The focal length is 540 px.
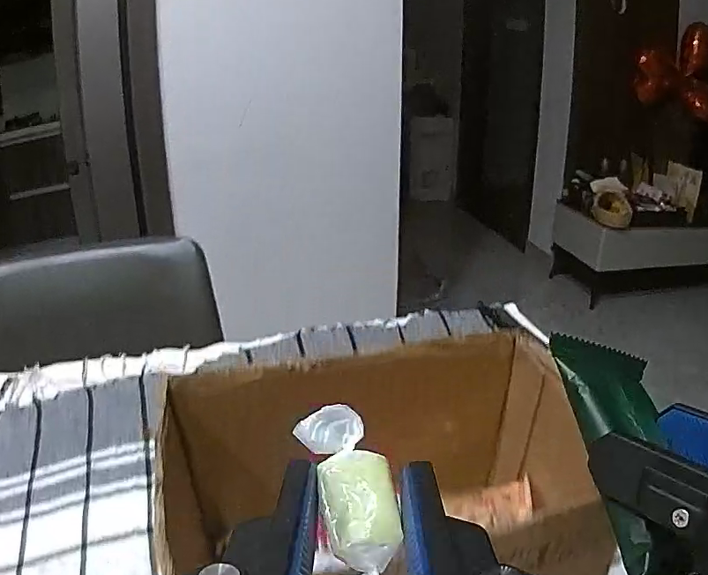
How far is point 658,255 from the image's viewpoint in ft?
7.326

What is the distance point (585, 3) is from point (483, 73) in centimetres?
103.9

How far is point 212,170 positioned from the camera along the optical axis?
1.289 meters

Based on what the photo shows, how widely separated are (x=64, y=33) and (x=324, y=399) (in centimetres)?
144.8

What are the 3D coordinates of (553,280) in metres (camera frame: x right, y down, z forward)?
(0.980, -0.049, 2.551)

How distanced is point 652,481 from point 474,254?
9.074 feet

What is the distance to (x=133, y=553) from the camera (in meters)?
0.350

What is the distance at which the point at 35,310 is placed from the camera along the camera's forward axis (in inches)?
24.11

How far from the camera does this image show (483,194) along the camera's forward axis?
129.06 inches

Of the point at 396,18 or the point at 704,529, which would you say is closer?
the point at 704,529

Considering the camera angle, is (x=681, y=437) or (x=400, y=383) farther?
(x=400, y=383)

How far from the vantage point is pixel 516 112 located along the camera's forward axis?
9.097 ft

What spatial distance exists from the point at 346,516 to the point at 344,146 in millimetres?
1305

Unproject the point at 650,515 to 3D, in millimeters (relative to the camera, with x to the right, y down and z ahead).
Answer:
(75, 56, 113)

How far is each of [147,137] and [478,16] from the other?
253.1cm

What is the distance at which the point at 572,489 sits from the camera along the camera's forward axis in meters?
0.297

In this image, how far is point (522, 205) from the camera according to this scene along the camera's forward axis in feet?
9.396

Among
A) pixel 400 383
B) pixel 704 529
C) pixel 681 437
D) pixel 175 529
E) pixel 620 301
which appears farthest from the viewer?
pixel 620 301

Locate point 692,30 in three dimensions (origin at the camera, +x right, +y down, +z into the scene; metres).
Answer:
(1.691, -1.351, 2.134)

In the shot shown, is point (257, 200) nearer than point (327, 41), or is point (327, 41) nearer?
point (327, 41)

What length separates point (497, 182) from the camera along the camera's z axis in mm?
3090

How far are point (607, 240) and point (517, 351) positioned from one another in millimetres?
2032

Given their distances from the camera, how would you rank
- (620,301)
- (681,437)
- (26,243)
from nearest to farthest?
1. (681,437)
2. (620,301)
3. (26,243)
